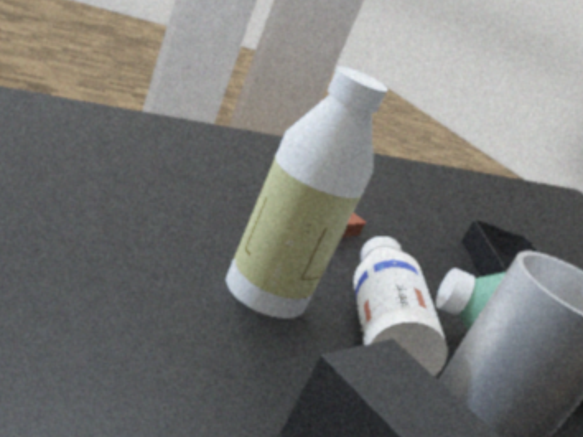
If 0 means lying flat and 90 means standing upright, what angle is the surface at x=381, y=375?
0 degrees

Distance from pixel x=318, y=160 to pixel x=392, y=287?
97 mm

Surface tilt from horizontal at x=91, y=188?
0 degrees

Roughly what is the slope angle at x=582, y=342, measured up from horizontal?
90 degrees

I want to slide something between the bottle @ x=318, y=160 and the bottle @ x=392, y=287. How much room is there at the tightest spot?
29 mm

